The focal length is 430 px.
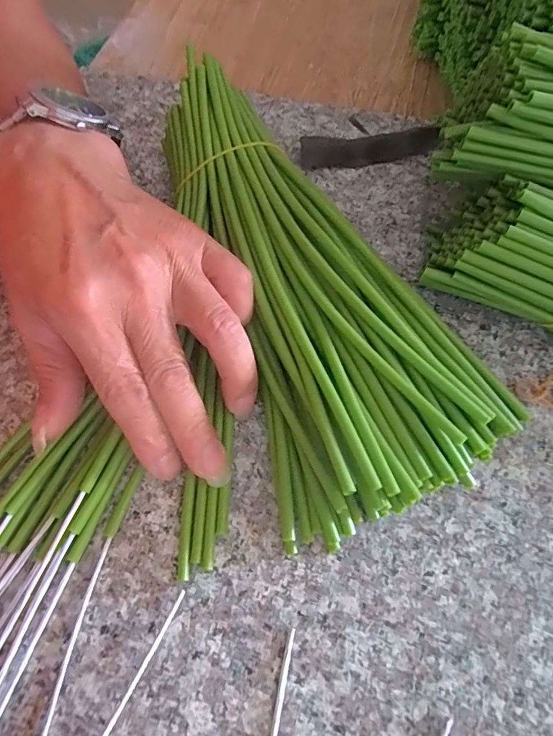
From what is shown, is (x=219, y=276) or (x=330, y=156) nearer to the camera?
(x=219, y=276)

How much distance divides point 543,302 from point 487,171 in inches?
2.88

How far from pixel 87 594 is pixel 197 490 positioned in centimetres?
6.4

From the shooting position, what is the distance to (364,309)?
204mm

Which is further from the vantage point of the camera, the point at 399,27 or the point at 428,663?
the point at 399,27

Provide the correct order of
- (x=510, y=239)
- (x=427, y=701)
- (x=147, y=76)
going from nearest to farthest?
(x=427, y=701) < (x=510, y=239) < (x=147, y=76)

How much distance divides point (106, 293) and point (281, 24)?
35.9 cm

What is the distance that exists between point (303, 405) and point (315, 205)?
10.9 centimetres

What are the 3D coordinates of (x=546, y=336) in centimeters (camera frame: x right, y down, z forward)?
(14.6, -1.7, 23.4)

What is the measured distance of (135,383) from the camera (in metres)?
0.186

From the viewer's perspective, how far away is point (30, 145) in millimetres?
206

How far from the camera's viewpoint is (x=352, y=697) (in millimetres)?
172

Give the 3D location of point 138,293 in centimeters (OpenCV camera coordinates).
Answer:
(-5.7, -3.1, 17.9)

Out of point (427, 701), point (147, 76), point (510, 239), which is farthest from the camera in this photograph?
point (147, 76)

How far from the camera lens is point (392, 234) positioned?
0.271 meters

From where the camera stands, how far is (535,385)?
0.223 m

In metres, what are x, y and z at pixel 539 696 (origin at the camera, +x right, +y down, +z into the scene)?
(0.103, 0.129, 0.170)

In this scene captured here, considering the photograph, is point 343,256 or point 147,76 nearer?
point 343,256

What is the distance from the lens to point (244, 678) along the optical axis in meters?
0.176

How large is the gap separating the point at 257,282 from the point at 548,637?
20.1 centimetres

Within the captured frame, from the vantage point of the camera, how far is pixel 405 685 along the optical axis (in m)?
0.173

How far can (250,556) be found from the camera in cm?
19.5

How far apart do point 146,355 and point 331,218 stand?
0.119 m
